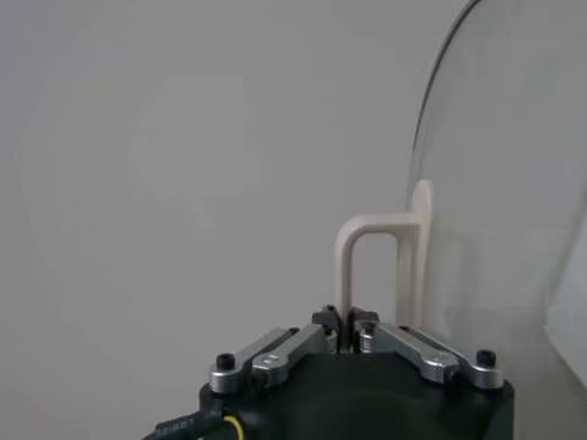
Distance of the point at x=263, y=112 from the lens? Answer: around 51.6 centimeters
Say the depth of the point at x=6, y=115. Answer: around 56.4 centimeters
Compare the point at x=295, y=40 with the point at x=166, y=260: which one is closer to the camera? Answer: the point at x=295, y=40
